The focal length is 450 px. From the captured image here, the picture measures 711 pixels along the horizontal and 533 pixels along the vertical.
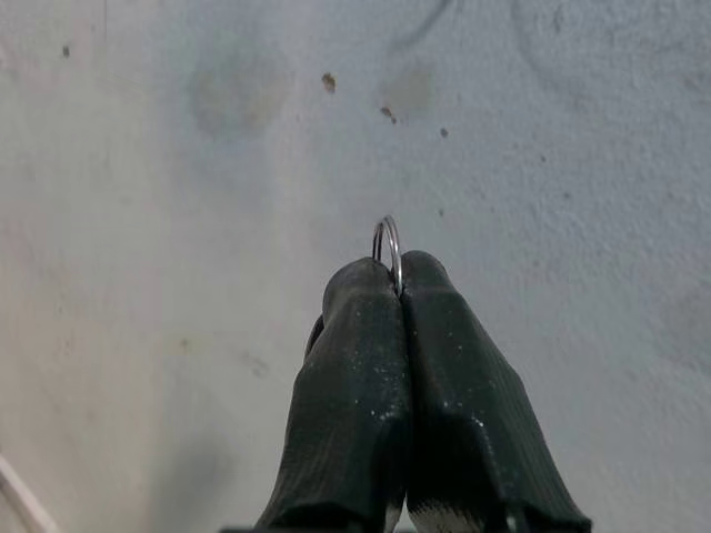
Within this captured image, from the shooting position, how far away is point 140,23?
0.879 ft

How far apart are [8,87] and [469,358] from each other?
48.8cm

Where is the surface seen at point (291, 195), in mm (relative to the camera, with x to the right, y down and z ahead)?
(-34, -34, 236)

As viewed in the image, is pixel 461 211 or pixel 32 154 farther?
pixel 32 154

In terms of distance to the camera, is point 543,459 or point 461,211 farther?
point 461,211

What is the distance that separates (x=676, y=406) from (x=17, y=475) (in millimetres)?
1006

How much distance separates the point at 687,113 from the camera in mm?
137

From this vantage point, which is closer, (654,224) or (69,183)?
(654,224)

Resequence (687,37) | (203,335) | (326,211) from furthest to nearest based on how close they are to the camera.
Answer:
(203,335), (326,211), (687,37)

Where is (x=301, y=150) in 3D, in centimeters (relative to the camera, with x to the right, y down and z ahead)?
(-2.7, -5.6, 22.6)

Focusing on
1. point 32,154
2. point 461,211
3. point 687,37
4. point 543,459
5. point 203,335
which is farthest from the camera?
point 32,154

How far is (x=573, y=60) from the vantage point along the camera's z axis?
150 mm

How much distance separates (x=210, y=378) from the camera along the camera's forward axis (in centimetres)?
32.6

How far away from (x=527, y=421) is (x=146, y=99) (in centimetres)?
30.1

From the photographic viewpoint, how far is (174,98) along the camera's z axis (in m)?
0.27

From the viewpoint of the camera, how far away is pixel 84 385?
0.48 meters

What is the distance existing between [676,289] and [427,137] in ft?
0.35

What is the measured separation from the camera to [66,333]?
1.549 feet

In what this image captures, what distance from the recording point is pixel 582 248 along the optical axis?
0.16m

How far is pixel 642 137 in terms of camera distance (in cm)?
14.5

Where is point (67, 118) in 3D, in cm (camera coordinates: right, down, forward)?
(-22.5, -11.1, 34.6)

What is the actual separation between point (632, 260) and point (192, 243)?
0.813 feet

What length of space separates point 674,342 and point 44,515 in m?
0.94
